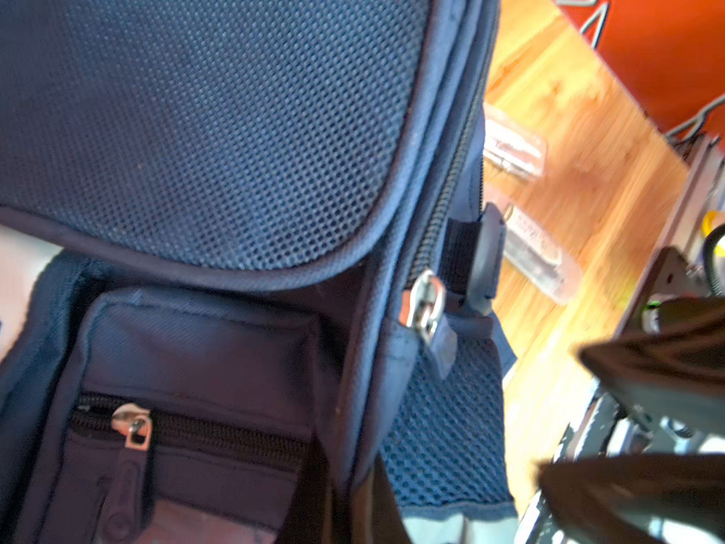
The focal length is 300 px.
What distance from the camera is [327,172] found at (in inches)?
2.66

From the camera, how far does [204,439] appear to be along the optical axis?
0.339 feet

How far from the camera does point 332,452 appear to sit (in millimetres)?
69

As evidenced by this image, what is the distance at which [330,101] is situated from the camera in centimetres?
6.9

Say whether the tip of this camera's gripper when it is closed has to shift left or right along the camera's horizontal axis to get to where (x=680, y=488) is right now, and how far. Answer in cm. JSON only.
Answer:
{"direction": "right", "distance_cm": 8.9}

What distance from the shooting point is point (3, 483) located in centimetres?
9.5

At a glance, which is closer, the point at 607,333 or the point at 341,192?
the point at 341,192

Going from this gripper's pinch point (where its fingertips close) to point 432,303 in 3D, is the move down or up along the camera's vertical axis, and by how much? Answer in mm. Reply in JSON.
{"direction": "up", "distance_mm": 41}

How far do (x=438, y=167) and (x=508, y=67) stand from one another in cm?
37.2

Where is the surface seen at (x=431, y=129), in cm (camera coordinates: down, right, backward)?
(-3.0, 1.5, -7.0)

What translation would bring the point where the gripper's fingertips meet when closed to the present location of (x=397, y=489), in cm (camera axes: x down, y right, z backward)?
(1.6, 1.8, -0.4)

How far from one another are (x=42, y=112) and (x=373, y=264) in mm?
96

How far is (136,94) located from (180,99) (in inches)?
0.49

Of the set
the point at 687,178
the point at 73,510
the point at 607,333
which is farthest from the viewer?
the point at 687,178

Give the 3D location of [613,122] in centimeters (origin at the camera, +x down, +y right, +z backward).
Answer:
(-17.6, 31.2, -40.1)

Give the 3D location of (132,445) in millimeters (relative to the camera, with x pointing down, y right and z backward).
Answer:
(55, -78, -99)

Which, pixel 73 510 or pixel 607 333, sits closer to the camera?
pixel 73 510

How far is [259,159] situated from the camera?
0.225ft

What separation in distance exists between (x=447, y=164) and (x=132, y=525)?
0.141 m

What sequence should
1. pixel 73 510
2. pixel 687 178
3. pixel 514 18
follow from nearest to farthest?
pixel 73 510
pixel 514 18
pixel 687 178

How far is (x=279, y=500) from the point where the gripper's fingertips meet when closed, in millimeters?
31

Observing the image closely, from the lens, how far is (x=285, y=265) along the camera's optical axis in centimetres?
6.6

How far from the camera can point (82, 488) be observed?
0.325 feet

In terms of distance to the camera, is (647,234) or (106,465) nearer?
(106,465)

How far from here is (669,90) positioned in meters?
0.462

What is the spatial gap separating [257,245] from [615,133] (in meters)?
0.496
